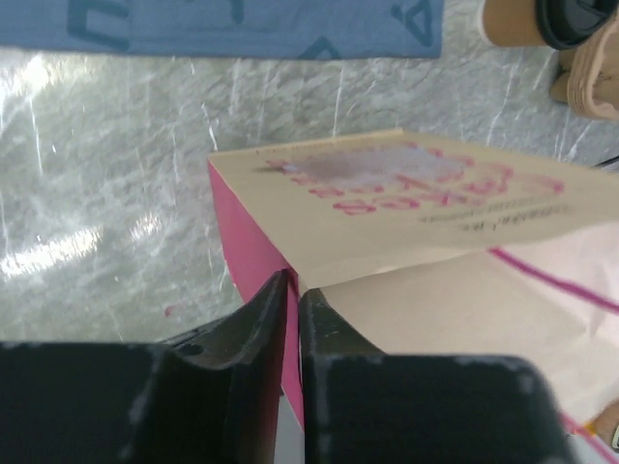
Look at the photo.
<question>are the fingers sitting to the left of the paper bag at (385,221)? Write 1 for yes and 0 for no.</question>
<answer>1</answer>
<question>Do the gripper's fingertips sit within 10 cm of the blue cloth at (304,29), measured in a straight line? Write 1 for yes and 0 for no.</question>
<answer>0</answer>
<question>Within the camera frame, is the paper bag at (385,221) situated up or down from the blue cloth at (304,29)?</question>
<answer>Down.</answer>
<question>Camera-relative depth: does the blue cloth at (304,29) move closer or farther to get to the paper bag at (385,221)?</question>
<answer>Closer.</answer>
